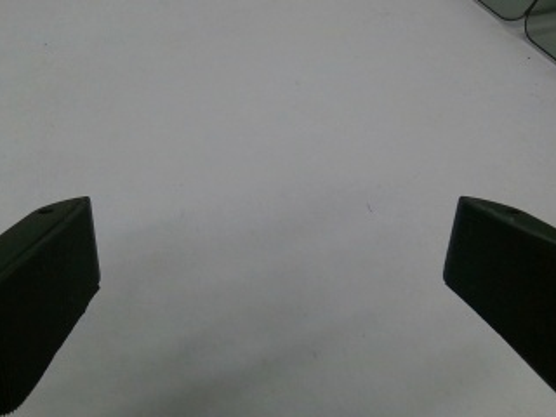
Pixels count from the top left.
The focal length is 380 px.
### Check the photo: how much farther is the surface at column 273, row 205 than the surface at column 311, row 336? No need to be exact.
Roughly 3 cm

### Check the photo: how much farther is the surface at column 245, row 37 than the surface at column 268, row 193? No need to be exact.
Roughly 6 cm

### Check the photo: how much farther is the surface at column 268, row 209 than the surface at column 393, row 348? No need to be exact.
Roughly 2 cm

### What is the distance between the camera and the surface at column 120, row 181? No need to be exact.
Roughly 15 cm

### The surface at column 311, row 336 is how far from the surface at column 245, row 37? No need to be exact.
Roughly 17 cm

